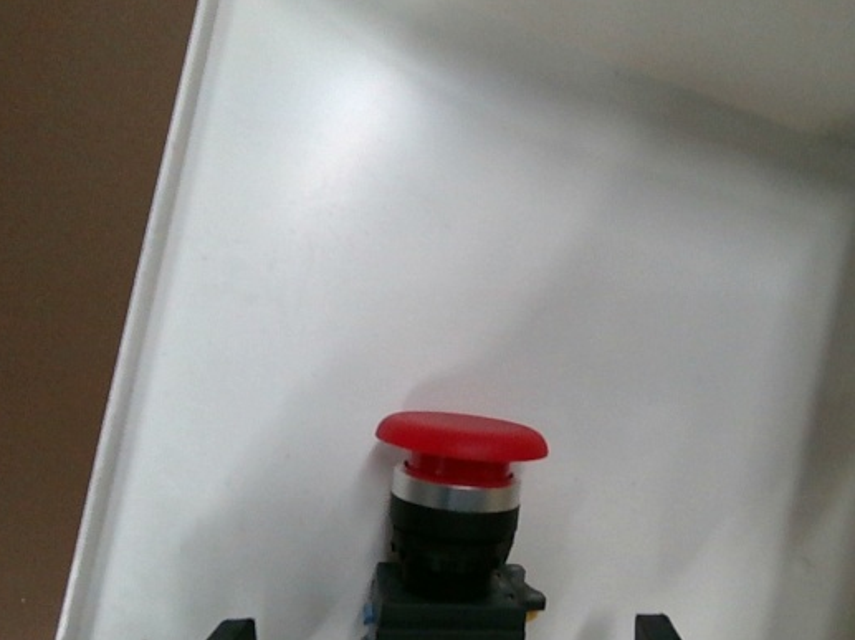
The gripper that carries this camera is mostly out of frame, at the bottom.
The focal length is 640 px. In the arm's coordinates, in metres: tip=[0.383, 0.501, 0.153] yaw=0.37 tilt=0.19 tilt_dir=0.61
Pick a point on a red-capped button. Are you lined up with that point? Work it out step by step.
Red-capped button: at (457, 448)
Where the gripper would land: (446, 627)
Offset right in the image ≈ -0.001 m
Offset up in the image ≈ 0.051 m
Image right, in the arm's axes = (cos(yaw), sin(yaw)) = (cos(0.37), sin(0.37)) = (0.932, 0.362)
Image up, in the arm's axes = (-sin(yaw), cos(yaw)) = (-0.362, 0.932)
Move = offset right × image right + offset up × image up = -0.001 × (0.932, 0.362) + 0.051 × (-0.362, 0.932) = (-0.019, 0.047) m
Target = tip + move = (0.383, 0.501) + (-0.019, 0.047) = (0.364, 0.548) m
Length of the move = √((-0.019)² + 0.047²) = 0.051 m
Lined up (within 0.02 m)? 0.051 ≥ 0.02, so no
